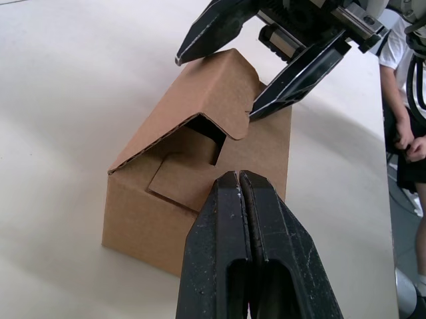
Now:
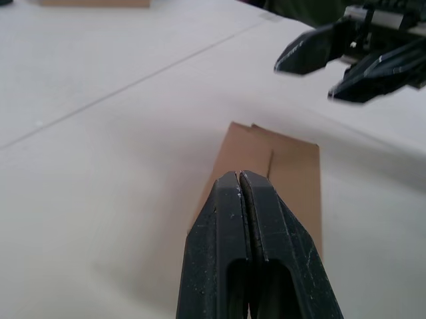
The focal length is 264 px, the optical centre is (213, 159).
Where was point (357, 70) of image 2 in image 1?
moved
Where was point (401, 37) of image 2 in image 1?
moved
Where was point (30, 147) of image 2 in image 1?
out of view
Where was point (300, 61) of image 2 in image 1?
moved
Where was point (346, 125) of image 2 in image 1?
hidden
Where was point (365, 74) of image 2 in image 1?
moved
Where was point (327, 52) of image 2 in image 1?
moved
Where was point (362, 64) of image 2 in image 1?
moved
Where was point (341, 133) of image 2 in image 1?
hidden
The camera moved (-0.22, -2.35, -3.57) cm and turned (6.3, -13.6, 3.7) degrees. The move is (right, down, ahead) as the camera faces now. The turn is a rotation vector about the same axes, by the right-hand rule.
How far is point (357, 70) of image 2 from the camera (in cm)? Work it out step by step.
Match in image 1: it moved, so can't triangulate
Depth ≈ 14.3 cm
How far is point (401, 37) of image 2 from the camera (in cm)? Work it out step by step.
Match in image 1: it moved, so can't triangulate
Depth ≈ 16.4 cm
